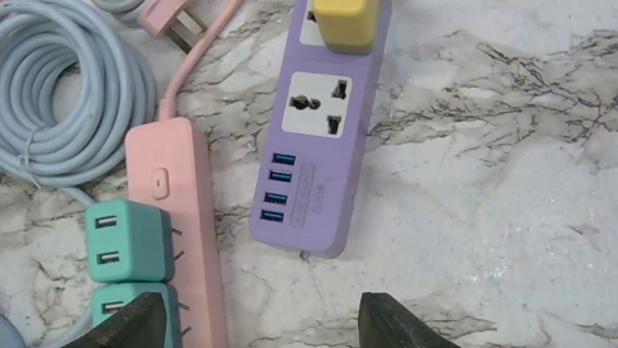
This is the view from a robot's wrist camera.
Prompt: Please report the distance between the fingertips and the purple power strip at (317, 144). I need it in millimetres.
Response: 159 mm.

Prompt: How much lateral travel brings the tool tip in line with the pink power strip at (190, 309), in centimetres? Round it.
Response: Left by 5 cm.

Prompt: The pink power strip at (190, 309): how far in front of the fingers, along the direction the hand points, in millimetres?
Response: 82 mm.

